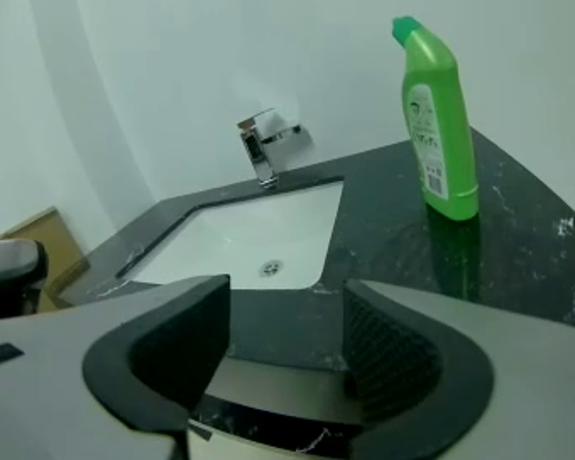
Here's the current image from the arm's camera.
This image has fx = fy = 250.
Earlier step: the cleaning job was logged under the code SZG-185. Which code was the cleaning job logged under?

SZG-185

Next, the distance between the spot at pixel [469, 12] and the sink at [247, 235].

26.3 inches.

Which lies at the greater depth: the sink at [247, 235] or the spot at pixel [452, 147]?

The sink at [247, 235].

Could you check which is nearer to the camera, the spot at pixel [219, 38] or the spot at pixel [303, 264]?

The spot at pixel [303, 264].

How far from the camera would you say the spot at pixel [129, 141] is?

30.5 inches.

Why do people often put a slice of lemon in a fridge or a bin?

Its fresh scent helps cover up unpleasant smells.

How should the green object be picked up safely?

Grip it gently around the middle of its body and keep it upright so it doesn't tip or leak.

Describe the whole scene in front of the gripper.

A dark, shiny countertop with a white basin set into it stands against a pale wall, with a chrome tap behind the basin. A green plastic bottle stands on the counter to the right. The gripper's two dark fingers are open in the foreground.

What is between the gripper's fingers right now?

Nothing, it looks empty.

